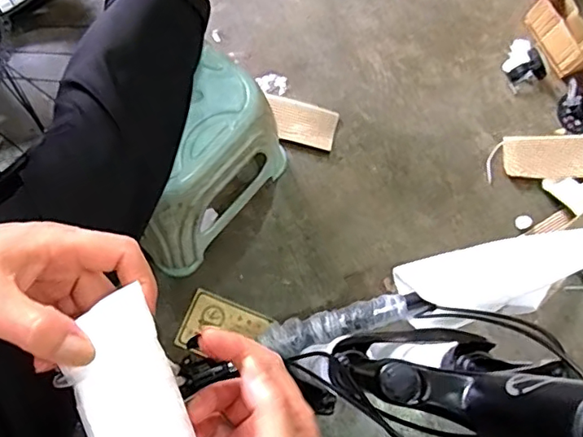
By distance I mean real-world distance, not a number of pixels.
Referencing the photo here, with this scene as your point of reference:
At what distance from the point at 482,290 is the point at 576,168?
375mm

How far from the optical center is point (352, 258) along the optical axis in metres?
0.899

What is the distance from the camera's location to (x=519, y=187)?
0.952 metres

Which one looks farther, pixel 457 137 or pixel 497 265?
pixel 457 137

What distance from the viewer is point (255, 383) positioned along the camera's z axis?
1.034 ft

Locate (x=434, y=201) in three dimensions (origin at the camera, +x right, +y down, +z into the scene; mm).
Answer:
(235, -27, 940)

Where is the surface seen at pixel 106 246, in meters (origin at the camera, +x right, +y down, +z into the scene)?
(-0.107, 0.016, 0.311)

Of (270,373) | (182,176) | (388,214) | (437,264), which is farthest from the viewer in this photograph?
(388,214)

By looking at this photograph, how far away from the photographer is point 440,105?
3.258ft

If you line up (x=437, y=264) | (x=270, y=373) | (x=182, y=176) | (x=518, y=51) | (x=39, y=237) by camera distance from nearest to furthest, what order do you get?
(x=39, y=237)
(x=270, y=373)
(x=182, y=176)
(x=437, y=264)
(x=518, y=51)

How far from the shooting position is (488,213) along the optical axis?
933 mm

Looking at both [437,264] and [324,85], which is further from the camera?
[324,85]

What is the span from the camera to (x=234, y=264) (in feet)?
2.880

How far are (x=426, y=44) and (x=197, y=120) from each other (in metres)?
0.515

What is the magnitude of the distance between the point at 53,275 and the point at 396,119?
0.766 m

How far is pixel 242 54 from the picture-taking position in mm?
984

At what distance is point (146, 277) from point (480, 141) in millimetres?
790

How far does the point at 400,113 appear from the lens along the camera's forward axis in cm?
98.1

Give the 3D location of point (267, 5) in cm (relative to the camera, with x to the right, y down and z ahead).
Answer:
(-4.5, -38.0, 101.5)

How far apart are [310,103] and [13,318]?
2.507 ft

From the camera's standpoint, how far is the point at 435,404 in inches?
15.52

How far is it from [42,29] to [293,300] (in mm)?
646

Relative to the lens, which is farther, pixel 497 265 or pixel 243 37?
pixel 243 37
